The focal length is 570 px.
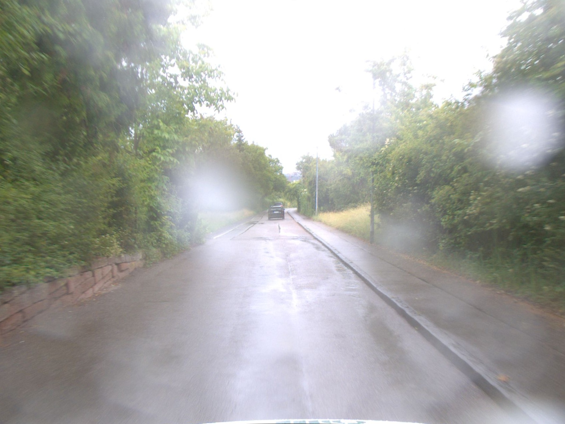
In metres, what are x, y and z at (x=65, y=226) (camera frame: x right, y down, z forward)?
(-3.05, 0.19, 8.04)

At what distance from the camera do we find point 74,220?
8510 millimetres

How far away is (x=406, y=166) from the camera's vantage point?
551 inches

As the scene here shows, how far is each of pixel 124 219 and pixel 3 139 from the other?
546 cm

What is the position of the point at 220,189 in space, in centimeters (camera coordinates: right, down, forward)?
(-760, -261, 7060)

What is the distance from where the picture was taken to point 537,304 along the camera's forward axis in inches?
310

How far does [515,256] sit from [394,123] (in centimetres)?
732

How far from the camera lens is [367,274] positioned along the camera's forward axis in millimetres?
12105

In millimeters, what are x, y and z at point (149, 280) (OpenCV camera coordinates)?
(-2687, 1328, 11598)

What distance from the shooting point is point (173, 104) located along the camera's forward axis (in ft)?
52.9

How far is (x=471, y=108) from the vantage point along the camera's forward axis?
35.3 ft

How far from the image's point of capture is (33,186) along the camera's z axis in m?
7.20

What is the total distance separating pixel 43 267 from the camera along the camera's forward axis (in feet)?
23.6

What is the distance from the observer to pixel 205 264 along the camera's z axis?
14592 millimetres

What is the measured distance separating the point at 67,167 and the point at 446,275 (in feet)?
23.7

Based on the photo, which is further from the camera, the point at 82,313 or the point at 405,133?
the point at 405,133

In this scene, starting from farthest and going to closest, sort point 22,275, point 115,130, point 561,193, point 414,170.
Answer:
point 414,170, point 115,130, point 561,193, point 22,275

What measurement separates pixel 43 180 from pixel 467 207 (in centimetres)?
754

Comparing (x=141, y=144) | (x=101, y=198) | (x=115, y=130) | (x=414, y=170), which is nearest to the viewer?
(x=101, y=198)

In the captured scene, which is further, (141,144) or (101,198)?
(141,144)

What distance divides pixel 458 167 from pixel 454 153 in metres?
0.31

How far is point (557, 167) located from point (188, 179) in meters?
14.9
